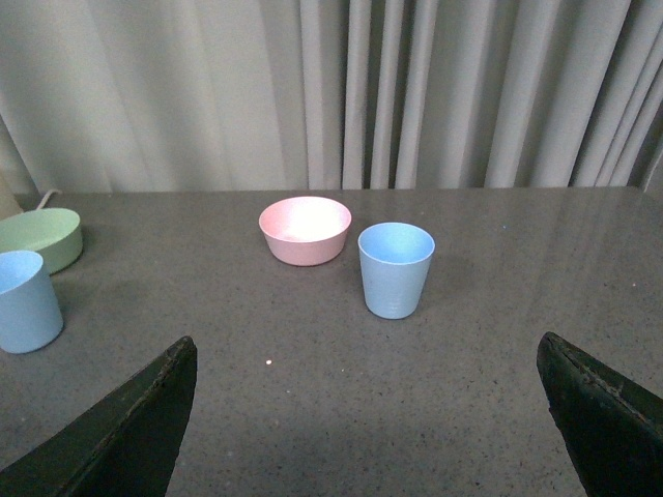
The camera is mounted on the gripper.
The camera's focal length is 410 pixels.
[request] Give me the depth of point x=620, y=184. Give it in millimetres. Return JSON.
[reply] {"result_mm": 692}
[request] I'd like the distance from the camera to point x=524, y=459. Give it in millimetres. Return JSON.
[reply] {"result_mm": 305}
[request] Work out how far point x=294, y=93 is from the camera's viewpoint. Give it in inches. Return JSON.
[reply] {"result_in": 24.1}
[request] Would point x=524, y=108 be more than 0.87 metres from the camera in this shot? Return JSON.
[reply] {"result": false}
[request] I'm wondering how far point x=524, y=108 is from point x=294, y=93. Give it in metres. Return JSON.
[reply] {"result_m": 0.348}
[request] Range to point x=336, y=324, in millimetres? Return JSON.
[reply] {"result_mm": 430}
